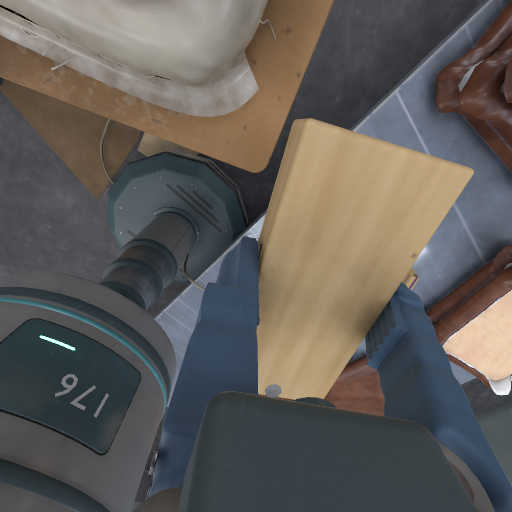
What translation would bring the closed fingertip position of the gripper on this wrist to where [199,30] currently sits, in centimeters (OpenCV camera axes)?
(-3.3, -14.5, 0.1)

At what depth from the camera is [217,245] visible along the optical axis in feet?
3.022

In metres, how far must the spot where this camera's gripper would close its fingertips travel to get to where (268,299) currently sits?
0.034

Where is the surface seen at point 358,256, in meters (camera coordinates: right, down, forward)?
(0.047, 0.000, 0.111)

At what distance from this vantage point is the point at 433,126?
1.920 feet

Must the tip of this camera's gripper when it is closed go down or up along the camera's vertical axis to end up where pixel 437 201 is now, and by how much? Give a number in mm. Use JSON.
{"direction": "up", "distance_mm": 26}

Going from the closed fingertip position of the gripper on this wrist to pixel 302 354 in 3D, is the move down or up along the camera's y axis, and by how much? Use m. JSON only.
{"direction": "down", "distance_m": 0.054}

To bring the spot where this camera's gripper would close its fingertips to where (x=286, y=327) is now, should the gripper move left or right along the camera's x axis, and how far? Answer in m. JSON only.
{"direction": "right", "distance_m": 0.019}

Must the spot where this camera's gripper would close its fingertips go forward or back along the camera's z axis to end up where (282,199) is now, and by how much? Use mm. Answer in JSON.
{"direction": "back", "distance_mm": 52}

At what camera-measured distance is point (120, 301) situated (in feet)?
1.151

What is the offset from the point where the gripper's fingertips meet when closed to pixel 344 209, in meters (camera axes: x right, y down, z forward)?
(0.039, -0.023, -0.050)

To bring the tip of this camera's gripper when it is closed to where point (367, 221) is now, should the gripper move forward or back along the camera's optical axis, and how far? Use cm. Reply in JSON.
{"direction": "back", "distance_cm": 4.8}

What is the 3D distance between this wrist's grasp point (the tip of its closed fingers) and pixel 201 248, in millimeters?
805

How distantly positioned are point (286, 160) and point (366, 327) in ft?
0.319

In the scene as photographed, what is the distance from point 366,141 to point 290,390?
0.149 m

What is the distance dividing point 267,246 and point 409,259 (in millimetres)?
66

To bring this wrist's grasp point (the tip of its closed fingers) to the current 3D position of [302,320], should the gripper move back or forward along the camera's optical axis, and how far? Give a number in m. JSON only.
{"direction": "back", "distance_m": 0.021}

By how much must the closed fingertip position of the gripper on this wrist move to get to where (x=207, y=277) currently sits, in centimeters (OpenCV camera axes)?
(-15.8, 6.7, 64.9)

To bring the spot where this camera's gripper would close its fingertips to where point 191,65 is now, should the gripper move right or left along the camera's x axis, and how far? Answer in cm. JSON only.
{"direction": "left", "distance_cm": 4.2}

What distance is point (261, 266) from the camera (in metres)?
0.114
